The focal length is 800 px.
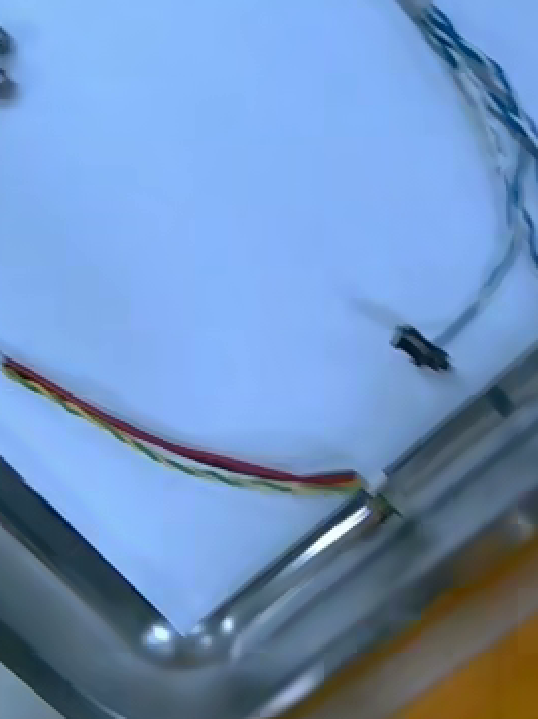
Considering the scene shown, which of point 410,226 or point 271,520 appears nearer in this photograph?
point 410,226

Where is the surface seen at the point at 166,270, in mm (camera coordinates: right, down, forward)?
(-26, -22, 200)

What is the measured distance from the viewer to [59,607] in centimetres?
21.5

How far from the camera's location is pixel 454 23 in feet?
0.573

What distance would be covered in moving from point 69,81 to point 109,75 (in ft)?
0.033

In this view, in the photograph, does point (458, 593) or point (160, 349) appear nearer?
point (458, 593)

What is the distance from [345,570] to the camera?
20.4 centimetres

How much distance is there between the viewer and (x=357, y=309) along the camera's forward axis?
0.195 m

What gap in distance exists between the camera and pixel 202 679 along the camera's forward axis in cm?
21.3

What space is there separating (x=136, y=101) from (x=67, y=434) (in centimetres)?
8.9

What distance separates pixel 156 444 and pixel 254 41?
0.339ft

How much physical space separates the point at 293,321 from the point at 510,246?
54 mm

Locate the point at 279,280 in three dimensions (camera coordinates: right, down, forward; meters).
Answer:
(0.003, -0.019, 0.196)

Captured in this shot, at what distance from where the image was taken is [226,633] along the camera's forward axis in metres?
0.220

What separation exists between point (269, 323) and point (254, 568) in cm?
7.0

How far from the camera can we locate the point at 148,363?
0.207 m

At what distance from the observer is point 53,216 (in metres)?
0.201

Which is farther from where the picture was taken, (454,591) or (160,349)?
(160,349)

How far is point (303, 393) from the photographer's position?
20.3 cm

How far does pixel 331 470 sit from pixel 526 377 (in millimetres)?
55

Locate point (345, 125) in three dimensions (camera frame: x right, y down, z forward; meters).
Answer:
(0.018, -0.053, 0.184)
